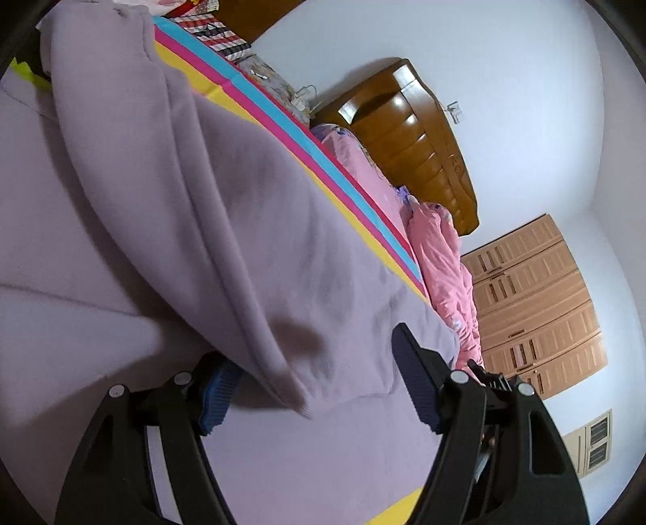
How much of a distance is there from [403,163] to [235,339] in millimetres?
1641

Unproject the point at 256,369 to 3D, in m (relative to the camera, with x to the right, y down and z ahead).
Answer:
(-0.028, 0.044, 0.097)

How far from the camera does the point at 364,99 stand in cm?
117.1

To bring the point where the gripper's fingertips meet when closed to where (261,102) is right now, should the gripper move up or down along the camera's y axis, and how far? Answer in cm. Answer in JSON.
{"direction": "up", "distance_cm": 26.2}

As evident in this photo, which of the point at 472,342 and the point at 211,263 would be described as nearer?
the point at 211,263

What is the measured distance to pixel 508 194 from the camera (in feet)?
6.118

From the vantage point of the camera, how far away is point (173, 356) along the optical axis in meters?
0.092

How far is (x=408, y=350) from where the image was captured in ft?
0.327

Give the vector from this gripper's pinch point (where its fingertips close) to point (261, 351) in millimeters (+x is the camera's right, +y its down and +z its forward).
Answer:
(-24, 0, -35)

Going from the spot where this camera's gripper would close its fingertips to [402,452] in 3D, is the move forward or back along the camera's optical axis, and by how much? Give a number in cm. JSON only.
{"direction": "forward", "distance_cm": 7.4}

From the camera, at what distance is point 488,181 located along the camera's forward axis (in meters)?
1.757

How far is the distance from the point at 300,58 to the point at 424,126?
0.853 m

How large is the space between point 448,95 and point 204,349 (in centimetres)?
180.0

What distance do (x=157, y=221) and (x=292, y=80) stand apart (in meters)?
1.470

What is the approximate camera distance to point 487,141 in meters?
1.441

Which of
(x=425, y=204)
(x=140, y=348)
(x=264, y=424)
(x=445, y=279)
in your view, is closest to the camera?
(x=140, y=348)

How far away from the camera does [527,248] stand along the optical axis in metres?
2.094

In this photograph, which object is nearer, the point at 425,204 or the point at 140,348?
the point at 140,348

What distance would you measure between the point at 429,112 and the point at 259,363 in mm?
1661

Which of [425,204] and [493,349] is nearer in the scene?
[425,204]

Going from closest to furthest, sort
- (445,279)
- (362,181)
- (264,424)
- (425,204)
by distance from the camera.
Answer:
(264,424), (362,181), (445,279), (425,204)

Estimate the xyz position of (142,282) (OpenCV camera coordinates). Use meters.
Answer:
(-0.082, 0.008, 0.093)

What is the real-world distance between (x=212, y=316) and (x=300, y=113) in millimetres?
1209

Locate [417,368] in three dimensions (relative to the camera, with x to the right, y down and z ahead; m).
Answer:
(0.038, 0.041, 0.088)

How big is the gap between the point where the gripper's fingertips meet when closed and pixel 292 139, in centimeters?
27.9

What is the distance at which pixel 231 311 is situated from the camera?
0.311ft

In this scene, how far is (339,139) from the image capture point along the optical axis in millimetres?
1066
